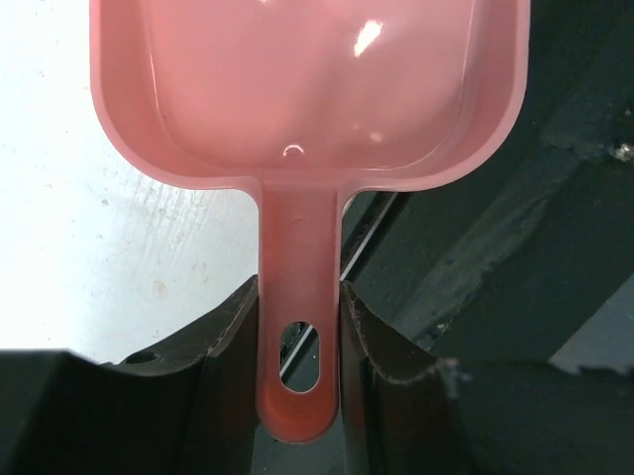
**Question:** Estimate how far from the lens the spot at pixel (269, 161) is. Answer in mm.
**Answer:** 151 millimeters

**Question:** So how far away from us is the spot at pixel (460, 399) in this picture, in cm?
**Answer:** 3.2 centimeters

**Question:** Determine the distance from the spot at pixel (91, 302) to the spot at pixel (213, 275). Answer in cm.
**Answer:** 7.1 centimeters

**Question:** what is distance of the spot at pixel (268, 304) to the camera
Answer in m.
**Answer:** 0.119 meters

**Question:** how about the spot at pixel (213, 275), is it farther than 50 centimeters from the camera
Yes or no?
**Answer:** no

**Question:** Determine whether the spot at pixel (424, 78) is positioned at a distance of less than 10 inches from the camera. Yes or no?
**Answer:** yes

